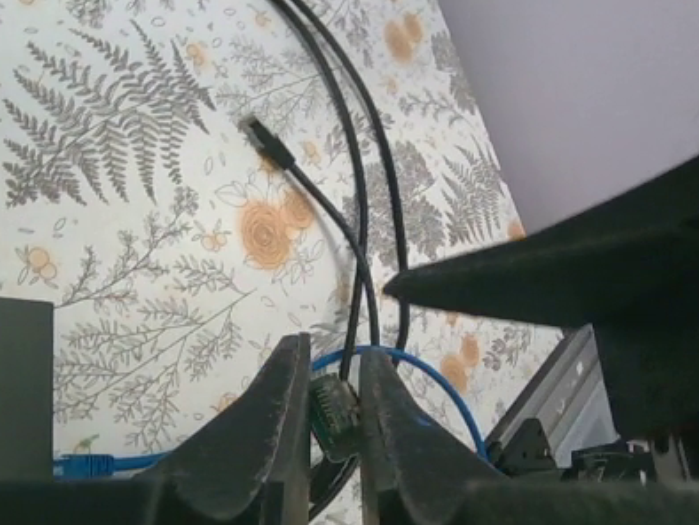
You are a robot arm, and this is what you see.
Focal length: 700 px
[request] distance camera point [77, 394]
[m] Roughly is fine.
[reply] About 0.33 m
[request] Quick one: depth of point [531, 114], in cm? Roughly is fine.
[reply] About 75 cm
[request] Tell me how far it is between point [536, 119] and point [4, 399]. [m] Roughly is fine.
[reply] About 0.62 m
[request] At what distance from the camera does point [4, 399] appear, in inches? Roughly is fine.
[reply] About 11 in
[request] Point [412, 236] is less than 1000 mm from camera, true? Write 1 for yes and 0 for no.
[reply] 1
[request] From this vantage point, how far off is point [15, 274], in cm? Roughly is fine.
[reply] About 32 cm
